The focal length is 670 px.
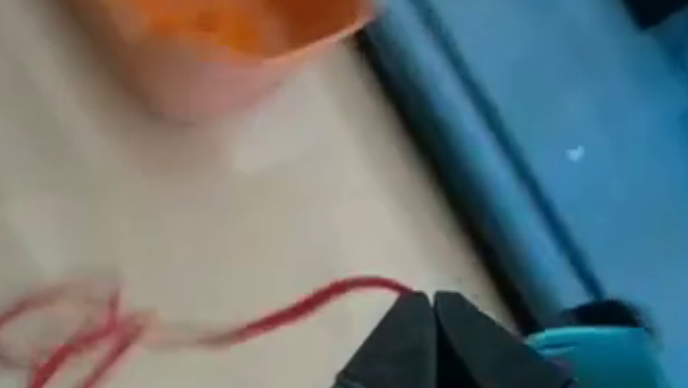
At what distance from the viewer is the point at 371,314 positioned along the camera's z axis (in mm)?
312

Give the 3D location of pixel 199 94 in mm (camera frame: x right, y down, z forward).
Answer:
(-56, -39, 268)

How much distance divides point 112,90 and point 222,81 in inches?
2.30

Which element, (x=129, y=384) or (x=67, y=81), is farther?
(x=67, y=81)

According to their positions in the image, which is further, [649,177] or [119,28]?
[649,177]

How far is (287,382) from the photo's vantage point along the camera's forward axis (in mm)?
274

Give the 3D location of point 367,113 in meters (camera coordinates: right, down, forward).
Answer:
(0.013, -0.043, 0.361)

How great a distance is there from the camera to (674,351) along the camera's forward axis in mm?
1821

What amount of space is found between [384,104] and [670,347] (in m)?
1.758

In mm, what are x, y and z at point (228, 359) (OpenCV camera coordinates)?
(-45, 65, 265)

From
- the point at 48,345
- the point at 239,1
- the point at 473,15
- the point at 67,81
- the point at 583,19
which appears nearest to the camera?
the point at 48,345

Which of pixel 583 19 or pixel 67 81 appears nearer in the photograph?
pixel 67 81

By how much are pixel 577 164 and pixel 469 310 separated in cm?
195.2

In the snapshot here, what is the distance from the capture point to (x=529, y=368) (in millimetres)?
76

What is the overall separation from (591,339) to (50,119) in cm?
24.8

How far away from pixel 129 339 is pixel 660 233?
2057 millimetres

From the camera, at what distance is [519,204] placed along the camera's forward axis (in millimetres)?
1620

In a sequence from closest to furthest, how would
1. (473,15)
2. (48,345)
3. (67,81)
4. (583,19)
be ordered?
1. (48,345)
2. (67,81)
3. (473,15)
4. (583,19)

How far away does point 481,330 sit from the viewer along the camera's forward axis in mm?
87

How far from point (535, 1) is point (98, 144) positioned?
2.100 meters

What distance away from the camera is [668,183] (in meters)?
2.162

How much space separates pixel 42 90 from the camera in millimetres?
270

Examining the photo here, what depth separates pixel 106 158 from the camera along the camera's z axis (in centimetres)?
27.3
